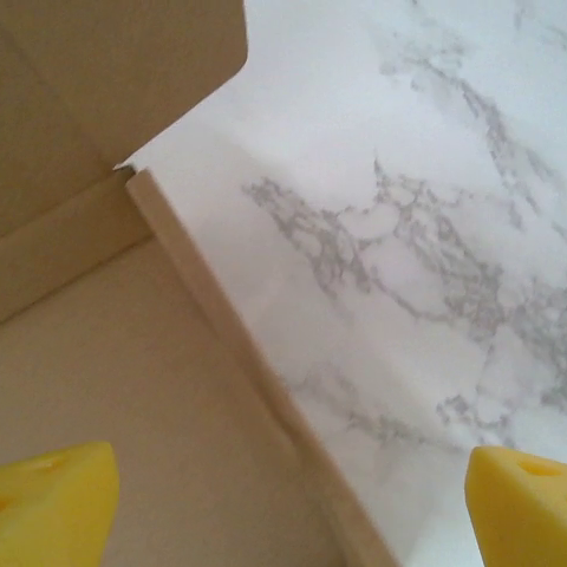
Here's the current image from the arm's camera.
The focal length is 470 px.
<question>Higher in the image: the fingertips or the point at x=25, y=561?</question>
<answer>the fingertips</answer>
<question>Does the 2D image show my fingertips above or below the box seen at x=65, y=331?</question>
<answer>below</answer>
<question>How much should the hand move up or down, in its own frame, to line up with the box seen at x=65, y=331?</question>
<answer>2.0 centimeters down</answer>
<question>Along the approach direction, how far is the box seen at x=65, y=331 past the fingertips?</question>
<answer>roughly 8.8 centimeters</answer>
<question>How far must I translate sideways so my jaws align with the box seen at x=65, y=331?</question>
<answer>9.0 centimeters left</answer>
